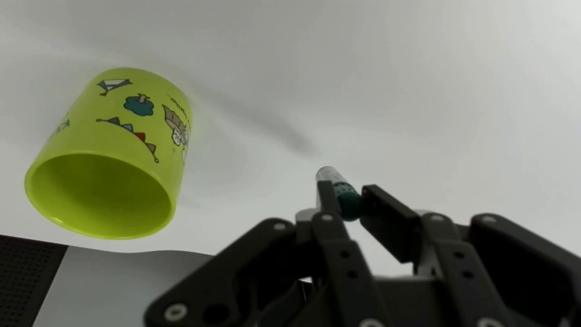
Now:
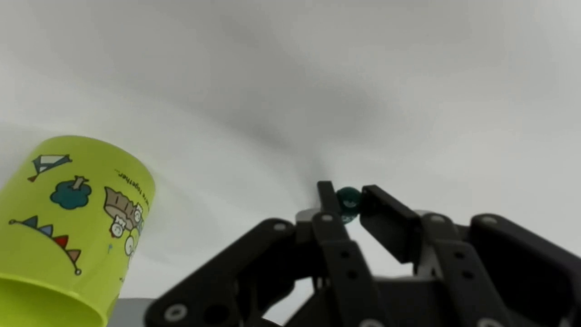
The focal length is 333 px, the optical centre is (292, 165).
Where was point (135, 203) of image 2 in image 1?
[184, 124]
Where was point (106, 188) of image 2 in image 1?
[163, 106]
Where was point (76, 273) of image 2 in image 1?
[155, 161]
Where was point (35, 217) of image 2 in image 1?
[116, 118]
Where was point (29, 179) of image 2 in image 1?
[100, 94]
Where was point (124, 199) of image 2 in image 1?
[177, 117]
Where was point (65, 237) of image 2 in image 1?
[143, 134]
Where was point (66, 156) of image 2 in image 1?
[127, 80]
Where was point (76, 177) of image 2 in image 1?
[139, 94]
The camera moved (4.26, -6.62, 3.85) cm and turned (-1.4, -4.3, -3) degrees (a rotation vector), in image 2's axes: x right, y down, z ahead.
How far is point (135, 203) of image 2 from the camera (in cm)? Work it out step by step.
Match in image 1: (184, 124)
Lens distortion: small
With the camera's turn undone = (184, 124) rotated by (1.4, 4.3, 3) degrees = (213, 112)
Disparity in y = 112 − 203 = -91 px
Pixels from centre = 112 − 165 = -53 px
Depth = (focal length × move down − pixels from centre × move ahead) ÷ disparity = (333 × (-6.62) − (-53) × 3.85) ÷ (-91) = (-2204.46 − (-204.05)) ÷ (-91) = -2000.41 ÷ (-91) = 22.0 cm
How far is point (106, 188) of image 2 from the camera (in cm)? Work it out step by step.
Match in image 1: (163, 106)
Lens distortion: small
With the camera's turn undone = (163, 106) rotated by (1.4, 4.3, 3) degrees = (194, 93)
Disparity in y = 93 − 188 = -95 px
Pixels from centre = 93 − 165 = -72 px
Depth = (focal length × move down − pixels from centre × move ahead) ÷ disparity = (333 × (-6.62) − (-72) × 3.85) ÷ (-95) = (-2204.46 − (-277.2)) ÷ (-95) = -1927.26 ÷ (-95) = 20.3 cm
